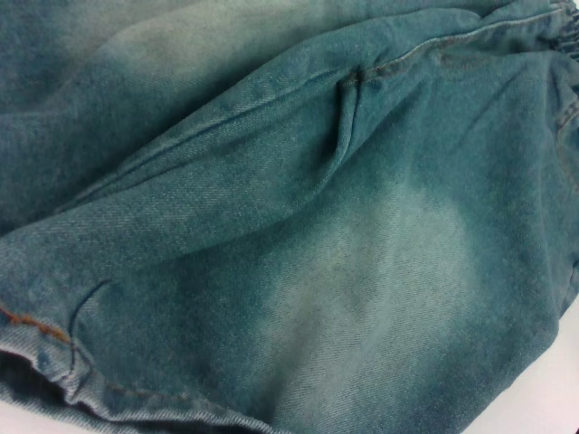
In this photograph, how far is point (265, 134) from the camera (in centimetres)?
25.0

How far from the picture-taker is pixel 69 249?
185 mm

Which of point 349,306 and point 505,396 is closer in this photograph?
point 349,306

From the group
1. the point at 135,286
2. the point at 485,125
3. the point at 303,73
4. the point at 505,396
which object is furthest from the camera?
the point at 485,125

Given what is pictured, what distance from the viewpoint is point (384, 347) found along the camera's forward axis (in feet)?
0.889

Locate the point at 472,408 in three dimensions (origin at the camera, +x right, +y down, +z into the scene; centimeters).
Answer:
(9.5, 9.5, 28.1)

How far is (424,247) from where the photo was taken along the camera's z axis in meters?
0.302

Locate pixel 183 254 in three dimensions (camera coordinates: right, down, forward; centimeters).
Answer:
(-4.0, 1.4, 21.8)

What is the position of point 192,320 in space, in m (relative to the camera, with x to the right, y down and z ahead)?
(-0.038, 0.041, 0.228)

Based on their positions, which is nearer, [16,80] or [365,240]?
[16,80]

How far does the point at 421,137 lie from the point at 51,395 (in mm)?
237

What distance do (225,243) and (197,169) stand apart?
0.038 m

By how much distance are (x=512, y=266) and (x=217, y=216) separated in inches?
7.49

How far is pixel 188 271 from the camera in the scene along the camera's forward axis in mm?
233

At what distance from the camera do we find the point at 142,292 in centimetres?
22.1

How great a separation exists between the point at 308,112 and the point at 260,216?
63 millimetres

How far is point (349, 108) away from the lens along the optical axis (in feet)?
0.916

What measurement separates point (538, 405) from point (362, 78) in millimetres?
210

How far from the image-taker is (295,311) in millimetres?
251

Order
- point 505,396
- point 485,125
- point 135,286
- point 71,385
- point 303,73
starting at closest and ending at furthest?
point 71,385 → point 135,286 → point 303,73 → point 505,396 → point 485,125

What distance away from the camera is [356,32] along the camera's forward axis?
0.278m

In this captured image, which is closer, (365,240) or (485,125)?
(365,240)
